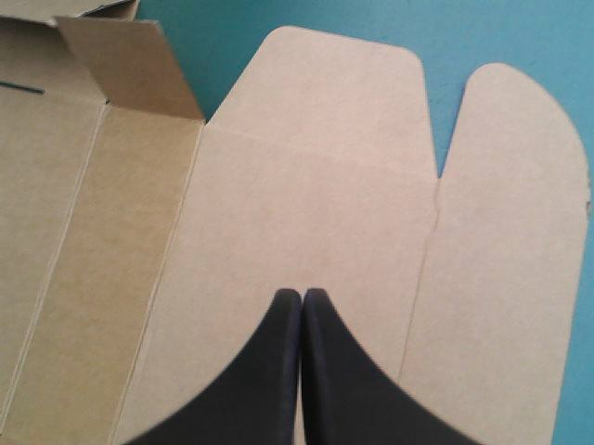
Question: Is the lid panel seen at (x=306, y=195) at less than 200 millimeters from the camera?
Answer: No

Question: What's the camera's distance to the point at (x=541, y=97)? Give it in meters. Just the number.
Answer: 0.338

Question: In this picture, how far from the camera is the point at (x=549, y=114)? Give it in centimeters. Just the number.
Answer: 33.5

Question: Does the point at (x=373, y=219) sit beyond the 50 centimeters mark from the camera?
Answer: No

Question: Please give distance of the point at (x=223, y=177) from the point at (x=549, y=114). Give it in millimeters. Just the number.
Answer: 248

